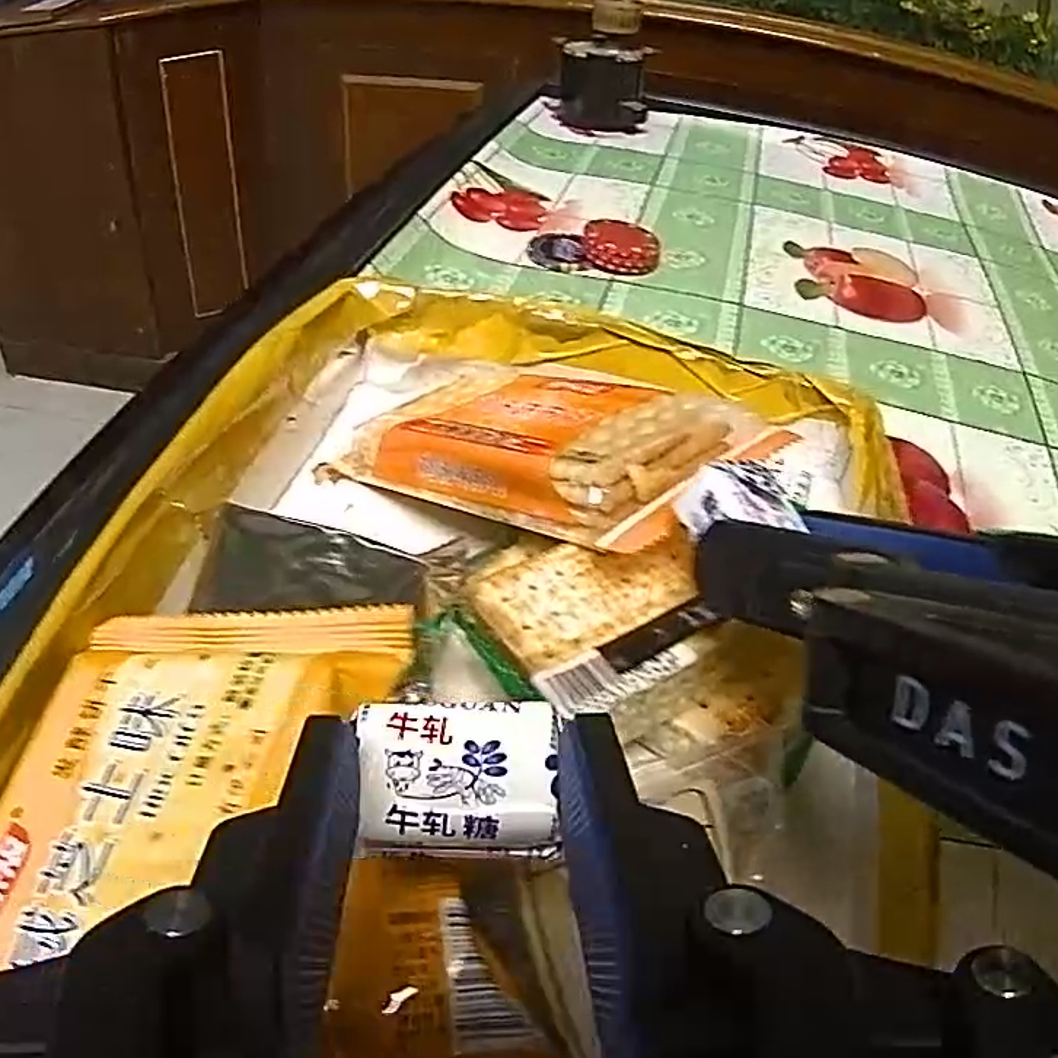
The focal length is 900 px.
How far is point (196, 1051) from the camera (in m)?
0.065
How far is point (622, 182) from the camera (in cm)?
48.9
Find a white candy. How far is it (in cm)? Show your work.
Pixel: (451, 776)
Endpoints: (454, 702), (456, 856)
Span in the image = √((456 - 454)² + (856 - 702)²) = 154 px
True span ≈ 2.2 cm
Distance = focal length × true span / span in the image = 900 × 2.2 / 154 = 12.9 cm
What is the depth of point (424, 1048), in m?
0.125
